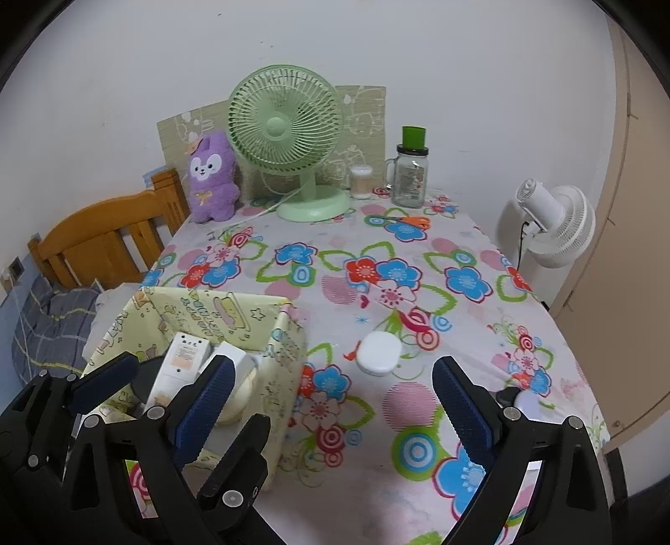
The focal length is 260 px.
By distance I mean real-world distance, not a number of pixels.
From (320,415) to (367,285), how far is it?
0.649 feet

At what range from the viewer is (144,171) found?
1.776 feet

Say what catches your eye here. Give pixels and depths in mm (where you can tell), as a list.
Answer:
- purple plush (211, 176): 510 mm
- wooden headboard (104, 234)
- white fan (557, 226)
- green fan (284, 125): 358 mm
- green lid (414, 138): 458 mm
- box (235, 315): 239 mm

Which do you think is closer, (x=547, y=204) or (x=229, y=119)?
(x=229, y=119)

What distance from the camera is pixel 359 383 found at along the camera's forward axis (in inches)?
10.24

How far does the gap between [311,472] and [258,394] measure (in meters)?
0.11

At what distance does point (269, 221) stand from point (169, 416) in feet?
1.70

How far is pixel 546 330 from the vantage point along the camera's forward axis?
0.28 meters

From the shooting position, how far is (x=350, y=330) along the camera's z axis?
0.31m

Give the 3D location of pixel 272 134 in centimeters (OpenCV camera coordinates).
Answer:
(-10.1, -25.5, 37.0)

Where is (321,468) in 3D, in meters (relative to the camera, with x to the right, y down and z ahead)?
(-0.010, 0.165, 0.194)

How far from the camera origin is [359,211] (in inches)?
21.66

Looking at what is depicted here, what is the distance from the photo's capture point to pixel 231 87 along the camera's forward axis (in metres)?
0.45

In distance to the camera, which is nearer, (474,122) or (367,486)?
(367,486)

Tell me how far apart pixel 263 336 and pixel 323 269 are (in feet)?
0.59

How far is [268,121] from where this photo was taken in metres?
0.35

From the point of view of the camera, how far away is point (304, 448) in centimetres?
21.0

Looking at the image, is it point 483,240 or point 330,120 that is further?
point 483,240
